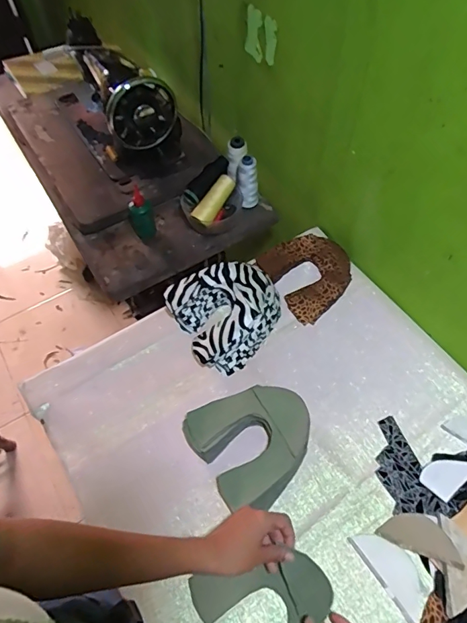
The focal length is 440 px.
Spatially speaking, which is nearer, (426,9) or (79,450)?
(426,9)

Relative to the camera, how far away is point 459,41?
1.500ft

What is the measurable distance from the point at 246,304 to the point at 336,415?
0.736ft

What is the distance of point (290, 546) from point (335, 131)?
63.6cm

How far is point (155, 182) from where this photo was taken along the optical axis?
37.18 inches

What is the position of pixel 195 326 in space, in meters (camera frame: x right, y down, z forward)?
(-0.066, 0.025, 0.757)

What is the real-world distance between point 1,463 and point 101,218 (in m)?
0.918

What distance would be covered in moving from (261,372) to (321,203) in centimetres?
36.9

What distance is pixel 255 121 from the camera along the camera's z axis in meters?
0.919

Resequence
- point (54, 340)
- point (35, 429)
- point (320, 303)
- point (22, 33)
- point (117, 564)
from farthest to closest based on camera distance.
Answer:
point (22, 33) > point (54, 340) > point (35, 429) > point (320, 303) > point (117, 564)

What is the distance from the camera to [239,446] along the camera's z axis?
2.154 feet

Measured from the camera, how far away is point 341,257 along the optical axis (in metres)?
0.807

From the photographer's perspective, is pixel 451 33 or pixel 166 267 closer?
pixel 451 33

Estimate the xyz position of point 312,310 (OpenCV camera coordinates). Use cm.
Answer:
(14.2, -0.3, 76.9)

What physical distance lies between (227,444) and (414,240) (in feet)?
1.416

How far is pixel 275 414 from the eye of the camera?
2.078ft

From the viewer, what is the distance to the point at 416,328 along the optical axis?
742 millimetres

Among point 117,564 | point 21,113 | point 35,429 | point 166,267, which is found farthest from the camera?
point 35,429

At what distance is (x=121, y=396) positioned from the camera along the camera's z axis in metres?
0.703

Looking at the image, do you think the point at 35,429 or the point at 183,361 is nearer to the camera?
the point at 183,361

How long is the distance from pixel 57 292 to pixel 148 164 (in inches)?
38.21

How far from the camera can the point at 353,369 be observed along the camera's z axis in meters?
0.708

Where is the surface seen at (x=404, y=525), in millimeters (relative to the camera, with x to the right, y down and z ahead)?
(232, 288, 585)
